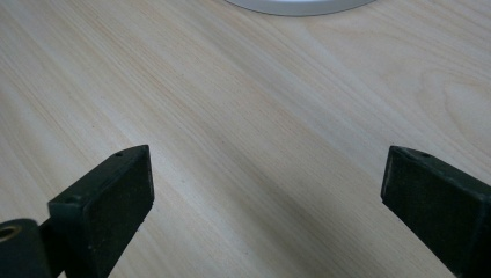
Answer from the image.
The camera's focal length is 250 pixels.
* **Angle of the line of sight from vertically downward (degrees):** 15°
